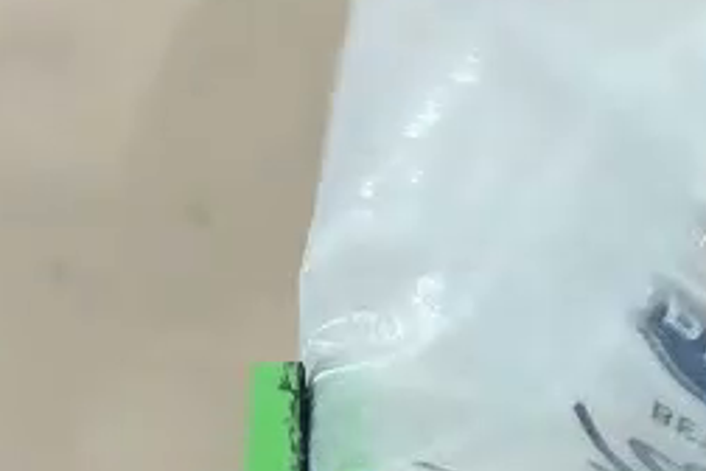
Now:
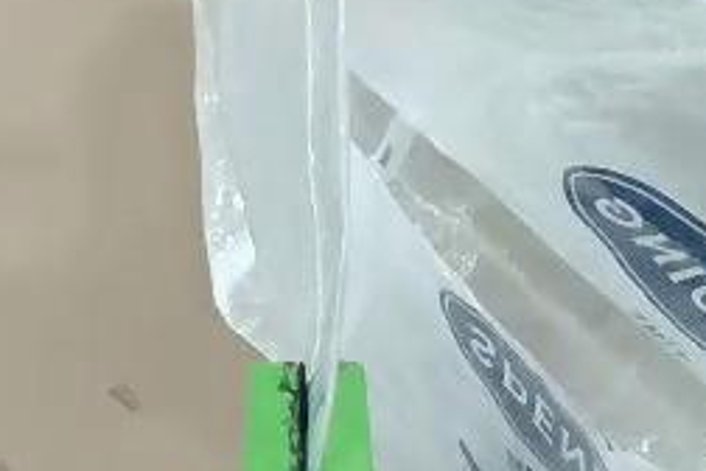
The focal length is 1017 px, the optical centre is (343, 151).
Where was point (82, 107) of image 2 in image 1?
out of view
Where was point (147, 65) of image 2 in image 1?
out of view
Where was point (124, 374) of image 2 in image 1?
[204, 199]
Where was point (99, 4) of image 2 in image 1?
out of view
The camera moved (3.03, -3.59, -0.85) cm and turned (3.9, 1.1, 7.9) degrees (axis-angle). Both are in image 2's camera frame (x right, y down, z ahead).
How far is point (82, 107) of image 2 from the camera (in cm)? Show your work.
In image 1: out of view, so can't triangulate
Depth ≈ 37.7 cm
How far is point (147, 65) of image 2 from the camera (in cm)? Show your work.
In image 1: out of view, so can't triangulate
Depth ≈ 38.0 cm
